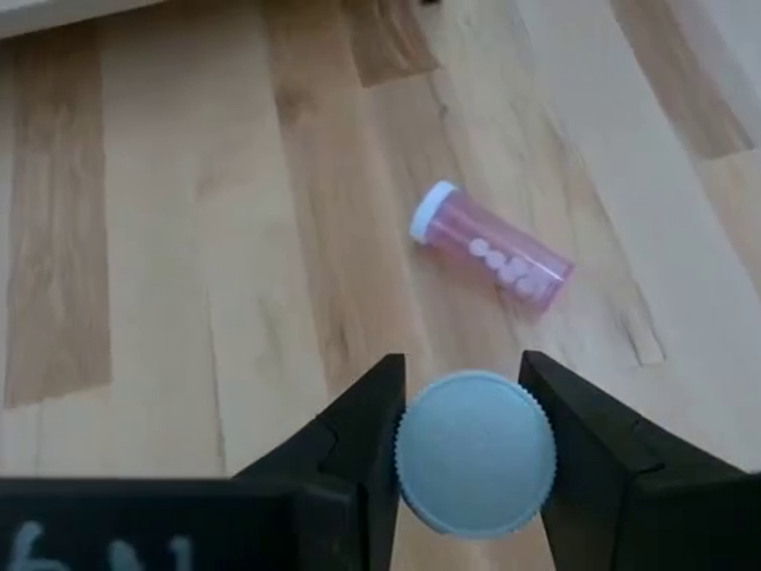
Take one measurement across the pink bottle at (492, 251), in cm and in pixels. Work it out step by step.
True span ~ 6.4 cm
Endpoints: (420, 203), (556, 294)
Span in pixels = sqrt((556 - 420)**2 + (294 - 203)**2) = 164 px
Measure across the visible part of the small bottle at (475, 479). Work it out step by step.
True span ~ 2.5 cm
Endpoints: (475, 371), (475, 538)
Span in pixels = 538 - 371 = 167 px
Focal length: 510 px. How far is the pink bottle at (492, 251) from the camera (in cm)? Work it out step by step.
Distance = focal length * true span / span in pixels = 510 * 6.4 / 164 = 19.9 cm
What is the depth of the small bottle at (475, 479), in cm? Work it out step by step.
Distance = focal length * true span / span in pixels = 510 * 2.5 / 167 = 7.6 cm
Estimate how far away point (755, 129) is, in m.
0.23
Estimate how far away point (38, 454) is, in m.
0.20
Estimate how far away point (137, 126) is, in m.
0.25
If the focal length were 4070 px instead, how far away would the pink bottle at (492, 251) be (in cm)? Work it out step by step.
Distance = focal length * true span / span in pixels = 4070 * 6.4 / 164 = 158.8 cm
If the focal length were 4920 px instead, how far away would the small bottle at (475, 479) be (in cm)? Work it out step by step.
Distance = focal length * true span / span in pixels = 4920 * 2.5 / 167 = 73.7 cm
